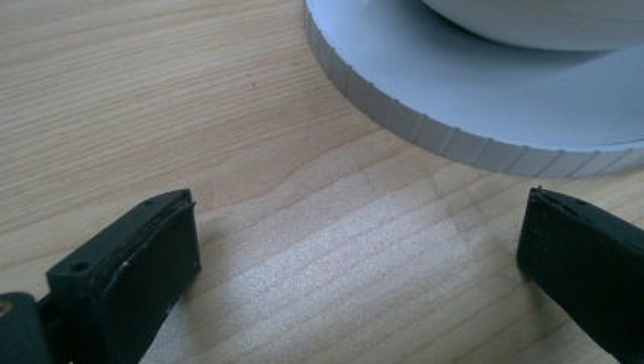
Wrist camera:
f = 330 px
The range from the camera to the surface at (76, 65) is 16.3cm.
The surface at (161, 161) lies at roughly 13.9cm from the camera.
The distance between the camera and the surface at (594, 158) comes out to 12.4cm.
Comparing the surface at (582, 228) with the surface at (96, 173), the object at greater depth is the surface at (96, 173).
